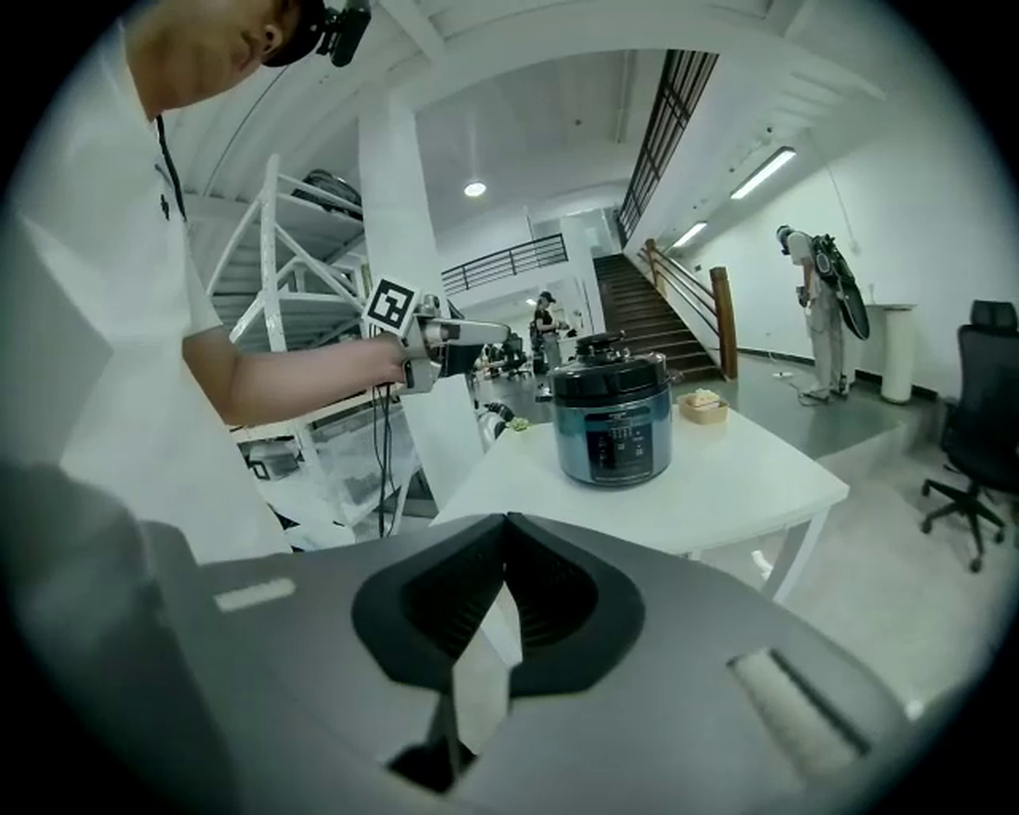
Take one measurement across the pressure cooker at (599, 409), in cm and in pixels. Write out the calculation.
True size ~ 21.6 cm
Opposite edges: (553, 413), (671, 405)
Size in pixels = sqrt((671 - 553)**2 + (413 - 405)**2) = 118 px
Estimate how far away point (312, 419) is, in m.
0.653
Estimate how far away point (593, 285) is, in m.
2.555
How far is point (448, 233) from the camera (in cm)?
618.2
